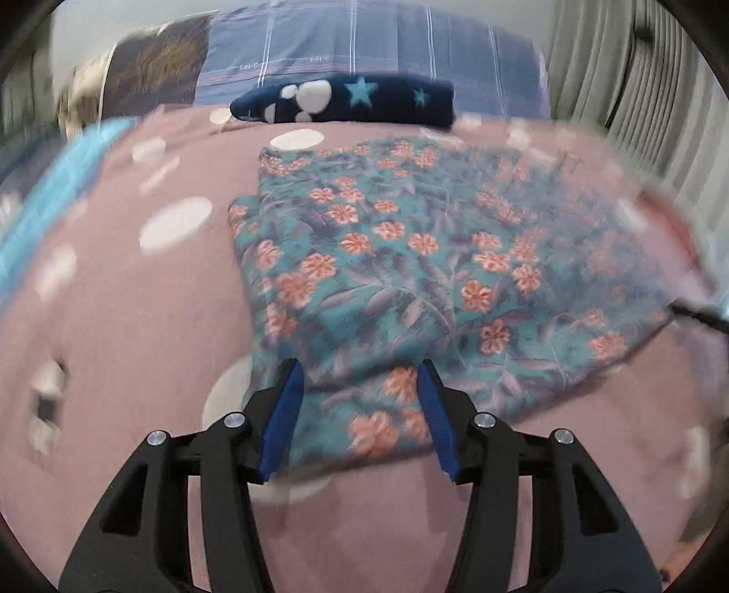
Tell me whether the pink dotted bedspread at (127,319) is closer to the camera than the surface at (343,104).
yes
How much distance separates the camera from the surface at (404,216)? Tell me briefly.
18.9 centimetres from the camera.
please estimate depth for the surface at (429,491)
Tell me briefly.
About 9.0 centimetres from the camera.
What's the range from the camera to the surface at (293,504)? Tell me briefly.
I'd estimate 8.5 centimetres.
Less than 30 centimetres from the camera: is that where the surface at (415,233) is?
yes
Depth of the surface at (258,446) from the viewer? Tell me briefly.
The surface at (258,446) sits about 6.6 centimetres away.
